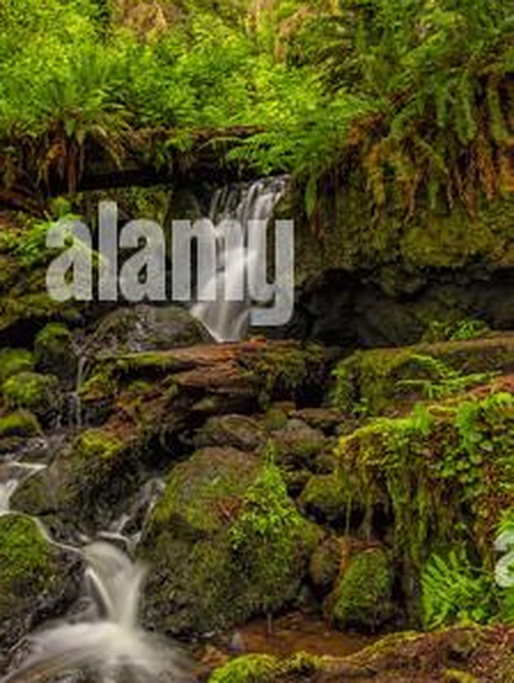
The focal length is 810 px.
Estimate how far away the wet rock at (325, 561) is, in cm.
461.7
